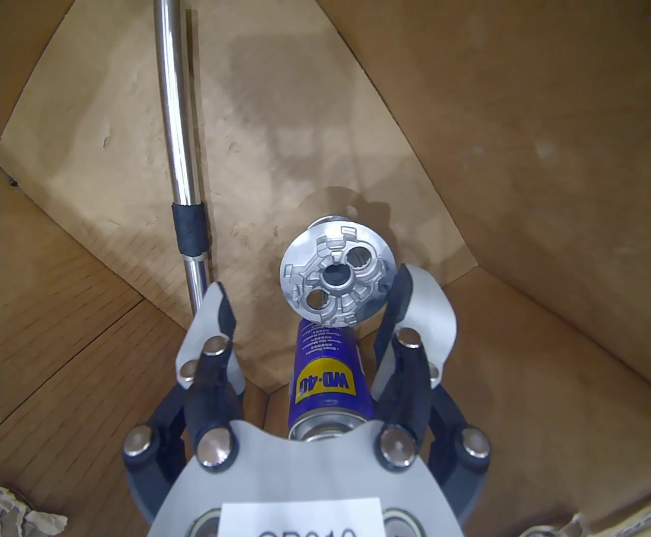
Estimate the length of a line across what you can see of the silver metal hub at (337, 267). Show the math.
True size ≈ 5.5 cm
Opposite edges: (316, 321), (356, 223)
Size in the image = √((356 − 316)² + (321 − 223)²) = 106 px
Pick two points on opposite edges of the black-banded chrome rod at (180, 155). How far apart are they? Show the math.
True size ≈ 1.4 cm
Opposite edges: (168, 157), (195, 154)
Size in the image = √((195 − 168)² + (157 − 154)²) = 27 px
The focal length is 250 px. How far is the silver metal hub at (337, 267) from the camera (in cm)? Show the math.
Distance = focal length × true size / size in the image = 250 × 5.5 / 106 = 13.0 cm
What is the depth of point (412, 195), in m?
0.16
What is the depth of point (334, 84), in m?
0.13
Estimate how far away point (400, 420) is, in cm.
6.3
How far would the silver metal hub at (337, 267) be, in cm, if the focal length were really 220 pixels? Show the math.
Distance = focal length × true size / size in the image = 220 × 5.5 / 106 = 11.4 cm
